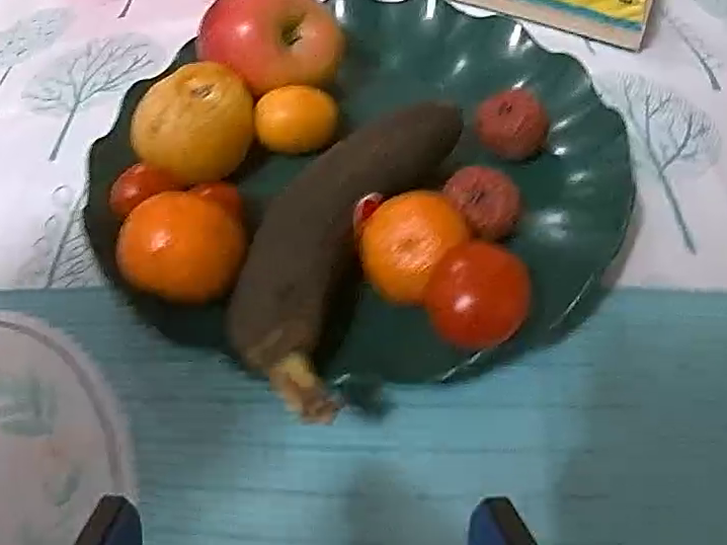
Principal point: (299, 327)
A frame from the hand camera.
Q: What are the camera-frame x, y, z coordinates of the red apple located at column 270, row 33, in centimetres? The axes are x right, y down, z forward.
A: -1.5, -14.1, 25.5
